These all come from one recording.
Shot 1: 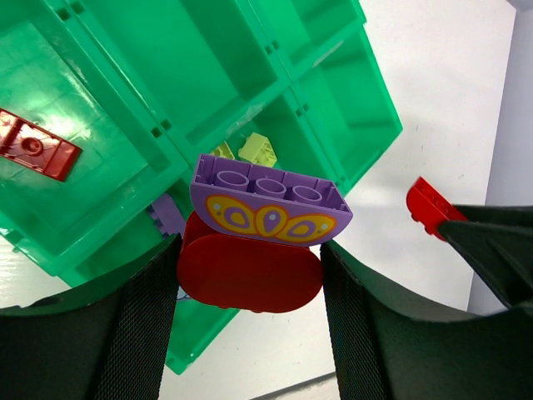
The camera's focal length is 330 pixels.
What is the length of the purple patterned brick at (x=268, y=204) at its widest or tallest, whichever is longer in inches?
2.3

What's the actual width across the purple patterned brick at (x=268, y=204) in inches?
1.2

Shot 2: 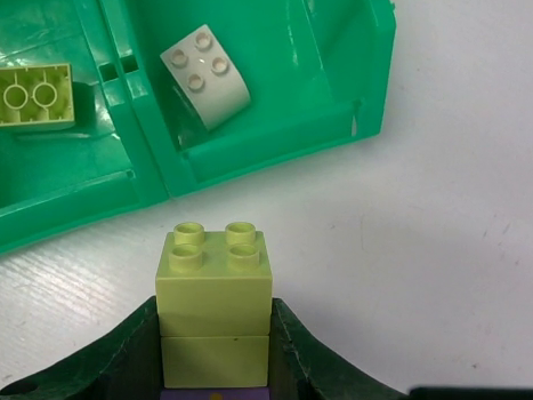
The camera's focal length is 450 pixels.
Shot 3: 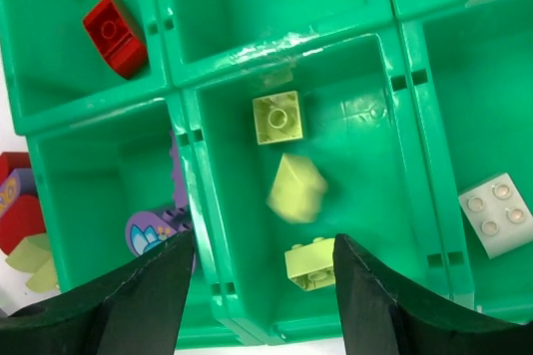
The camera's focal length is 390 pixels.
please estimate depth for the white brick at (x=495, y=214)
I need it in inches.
9.1

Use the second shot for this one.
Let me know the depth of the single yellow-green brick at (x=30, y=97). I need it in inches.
9.7

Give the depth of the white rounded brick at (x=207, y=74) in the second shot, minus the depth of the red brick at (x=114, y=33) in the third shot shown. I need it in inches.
-1.7

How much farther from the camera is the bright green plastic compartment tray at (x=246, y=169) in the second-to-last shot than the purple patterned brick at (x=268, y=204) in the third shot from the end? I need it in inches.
5.1

